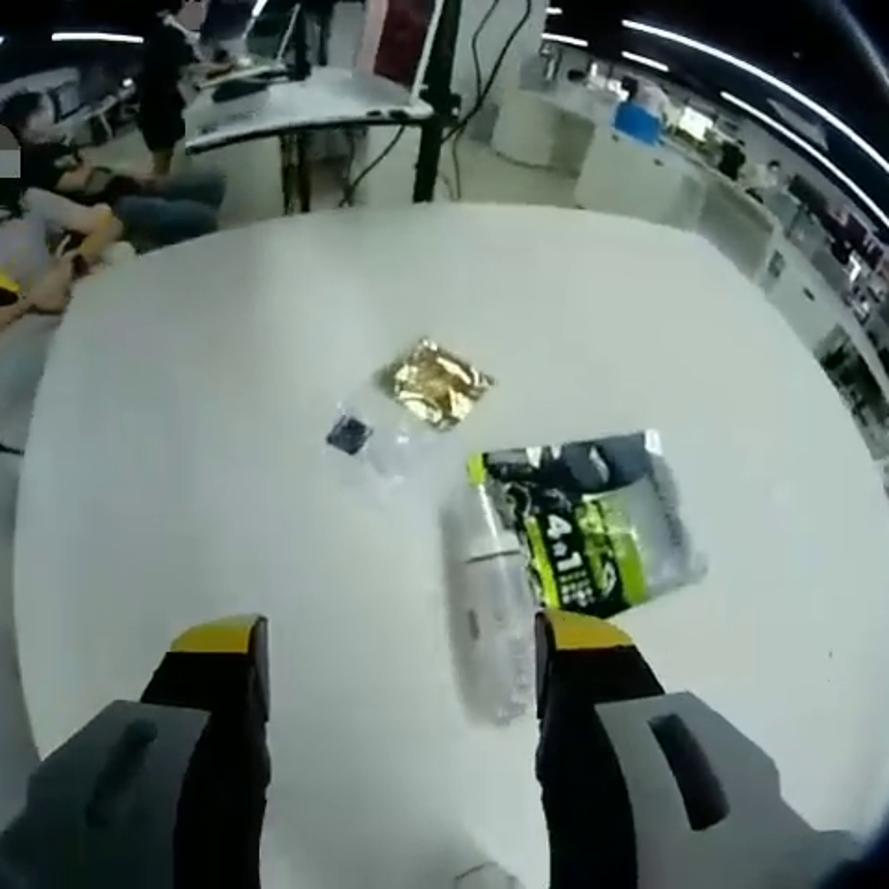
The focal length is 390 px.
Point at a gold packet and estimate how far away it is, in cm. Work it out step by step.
Position in the image: (438, 384)
Edges: (394, 360), (471, 408)
Size in the image = sqrt((471 - 394)^2 + (408 - 360)^2) = 91 px
Physical size: about 6.5 cm
Distance from the camera = focal length * physical size / size in the image = 390 * 6.5 / 91 = 27.9 cm
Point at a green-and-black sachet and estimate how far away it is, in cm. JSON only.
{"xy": [601, 526], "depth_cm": 21.9}
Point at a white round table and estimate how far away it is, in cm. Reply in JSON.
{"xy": [225, 426], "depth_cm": 23.6}
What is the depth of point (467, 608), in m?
0.19
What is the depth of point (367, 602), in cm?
18.9
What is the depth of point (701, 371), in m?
0.32
